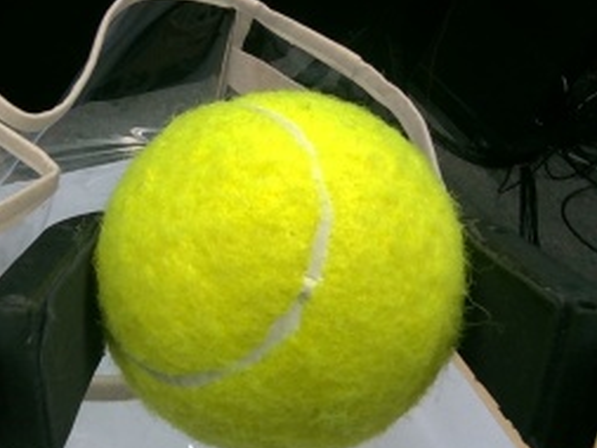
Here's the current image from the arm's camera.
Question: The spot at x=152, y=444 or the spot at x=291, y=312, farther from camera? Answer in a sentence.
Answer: My answer is the spot at x=152, y=444.

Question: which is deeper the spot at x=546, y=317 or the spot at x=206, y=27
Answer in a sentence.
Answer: It's the spot at x=206, y=27.

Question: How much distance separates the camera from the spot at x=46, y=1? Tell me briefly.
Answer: Somewhere near 111 centimetres.

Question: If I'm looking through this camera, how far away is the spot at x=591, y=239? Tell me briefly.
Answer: Roughly 153 centimetres.

